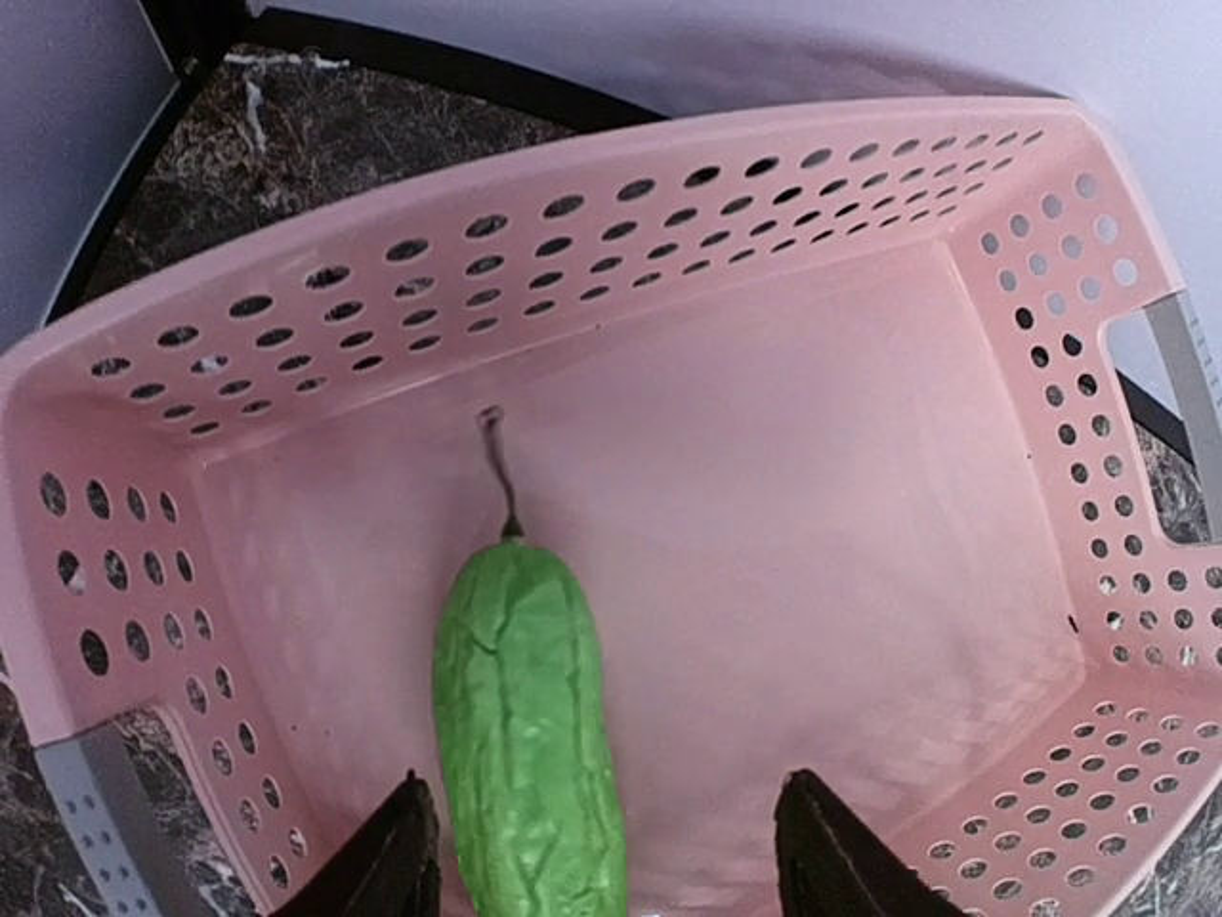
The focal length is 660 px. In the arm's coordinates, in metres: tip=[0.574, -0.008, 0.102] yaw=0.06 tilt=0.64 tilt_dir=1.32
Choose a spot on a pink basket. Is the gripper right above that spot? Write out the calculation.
Pink basket: at (787, 344)
Where the gripper would land: (568, 749)
Error right in the image: about 0.076 m
Error up in the image: about 0.107 m
Image right, in the arm's axes = (cos(yaw), sin(yaw)) = (cos(0.06), sin(0.06)) = (0.998, 0.060)
Image up, in the arm's axes = (-sin(yaw), cos(yaw)) = (-0.060, 0.998)
Move = error right * image right + error up * image up = 0.076 * (0.998, 0.060) + 0.107 * (-0.060, 0.998) = (0.069, 0.111) m
New position = tip + move = (0.574, -0.008) + (0.069, 0.111) = (0.643, 0.103) m
Distance to move = sqrt(0.069^2 + 0.111^2) = 0.131 m
Lined up (within 0.02 m)? 0.131 >= 0.02, so no
